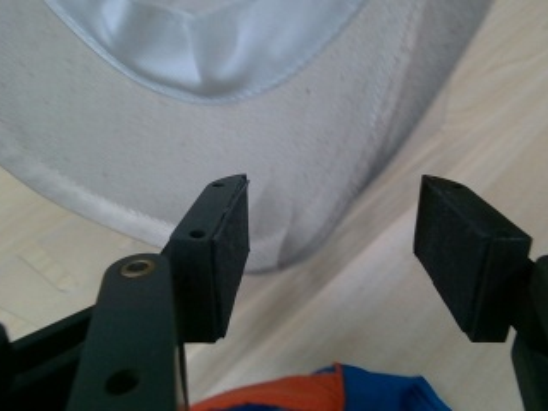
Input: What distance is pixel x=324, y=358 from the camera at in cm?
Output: Roughly 19.6 cm from the viewpoint.
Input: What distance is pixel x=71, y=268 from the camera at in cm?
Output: Roughly 22.2 cm from the viewpoint.
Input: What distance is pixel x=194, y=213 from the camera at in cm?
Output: Roughly 9.1 cm from the viewpoint.
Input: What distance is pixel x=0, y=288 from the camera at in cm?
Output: Roughly 20.4 cm from the viewpoint.
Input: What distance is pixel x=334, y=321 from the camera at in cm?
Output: Roughly 20.7 cm from the viewpoint.
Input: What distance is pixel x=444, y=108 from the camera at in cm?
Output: Roughly 28.9 cm from the viewpoint.
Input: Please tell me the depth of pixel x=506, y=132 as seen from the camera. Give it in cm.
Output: Around 26.3 cm.
